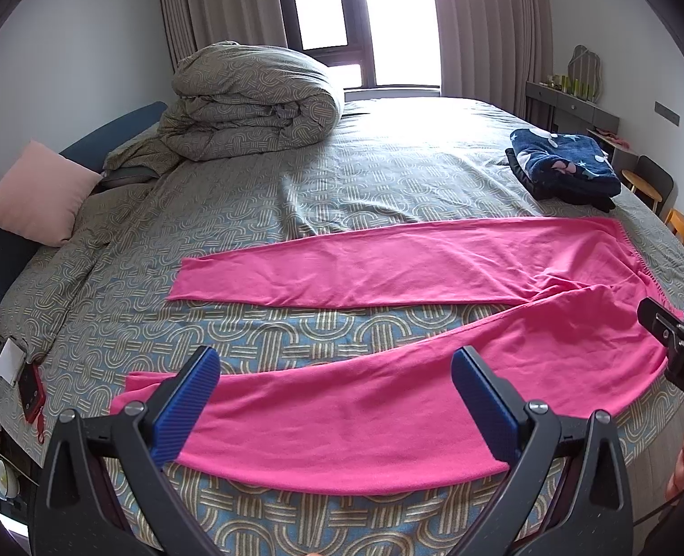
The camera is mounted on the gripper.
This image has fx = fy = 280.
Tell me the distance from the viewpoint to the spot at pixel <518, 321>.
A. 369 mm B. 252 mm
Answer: B
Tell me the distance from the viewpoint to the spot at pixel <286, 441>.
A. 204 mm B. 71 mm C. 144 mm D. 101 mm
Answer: A
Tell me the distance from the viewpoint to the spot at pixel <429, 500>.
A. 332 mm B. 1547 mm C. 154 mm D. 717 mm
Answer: C
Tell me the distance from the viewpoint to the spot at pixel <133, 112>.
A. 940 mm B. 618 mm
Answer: A
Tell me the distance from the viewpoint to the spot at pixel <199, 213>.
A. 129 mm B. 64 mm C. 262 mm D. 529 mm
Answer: D
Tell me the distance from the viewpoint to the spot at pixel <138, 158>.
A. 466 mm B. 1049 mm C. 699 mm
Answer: C
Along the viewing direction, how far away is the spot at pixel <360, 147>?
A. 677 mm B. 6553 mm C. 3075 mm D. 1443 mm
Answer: A
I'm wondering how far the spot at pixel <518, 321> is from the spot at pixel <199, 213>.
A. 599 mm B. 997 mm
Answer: A
